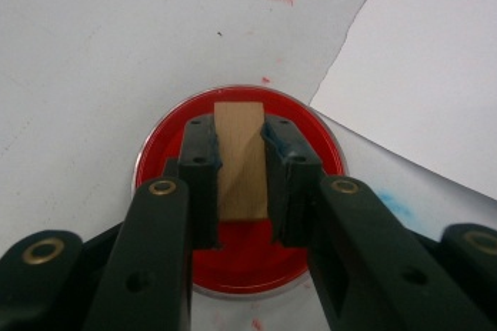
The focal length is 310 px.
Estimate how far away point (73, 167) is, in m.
0.135
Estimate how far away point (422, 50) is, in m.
0.135
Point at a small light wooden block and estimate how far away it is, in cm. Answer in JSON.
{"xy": [239, 114], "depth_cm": 10.4}
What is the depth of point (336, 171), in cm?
11.1
